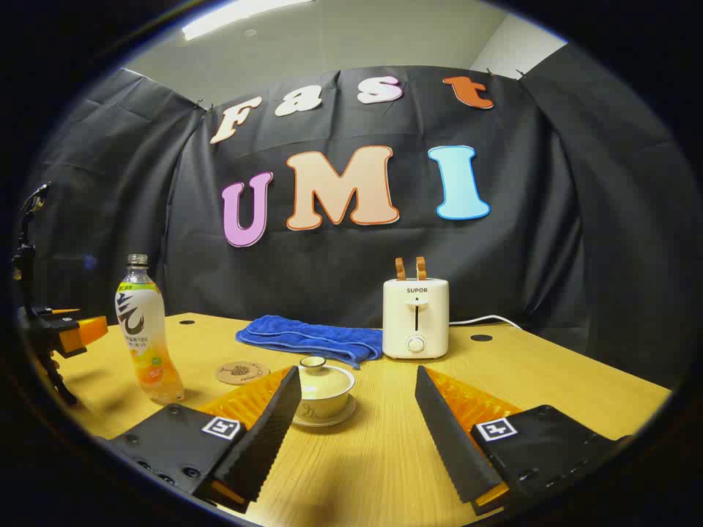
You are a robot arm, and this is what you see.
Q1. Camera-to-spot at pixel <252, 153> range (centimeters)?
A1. 83.6

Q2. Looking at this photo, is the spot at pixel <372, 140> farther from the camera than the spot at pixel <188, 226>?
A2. No

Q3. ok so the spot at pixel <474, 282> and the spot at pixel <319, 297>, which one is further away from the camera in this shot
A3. spot at pixel <319, 297>

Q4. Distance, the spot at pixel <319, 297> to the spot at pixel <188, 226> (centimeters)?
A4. 72.5

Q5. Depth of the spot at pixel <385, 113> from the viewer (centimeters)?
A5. 75.3

